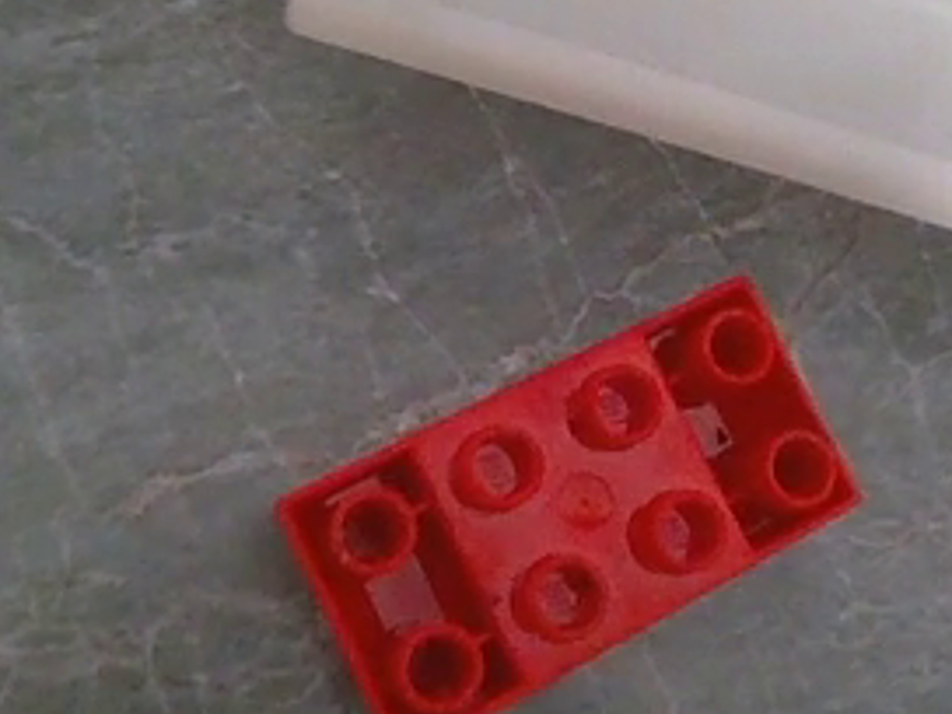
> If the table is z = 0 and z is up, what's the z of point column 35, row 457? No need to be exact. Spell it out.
zero inches
